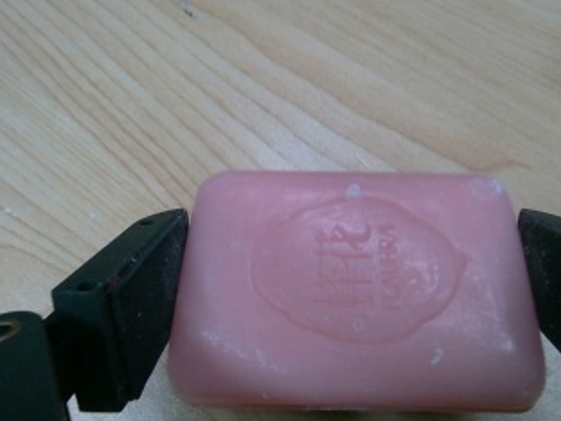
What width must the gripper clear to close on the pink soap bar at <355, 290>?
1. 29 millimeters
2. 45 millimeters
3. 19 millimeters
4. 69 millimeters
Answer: 2
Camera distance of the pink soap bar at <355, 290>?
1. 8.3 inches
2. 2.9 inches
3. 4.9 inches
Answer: 2
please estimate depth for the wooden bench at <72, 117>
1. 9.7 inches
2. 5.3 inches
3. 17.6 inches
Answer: 2
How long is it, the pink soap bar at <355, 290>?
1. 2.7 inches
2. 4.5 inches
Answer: 1
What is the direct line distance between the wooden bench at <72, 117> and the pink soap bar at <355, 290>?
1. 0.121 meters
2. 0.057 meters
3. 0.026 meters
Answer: 1
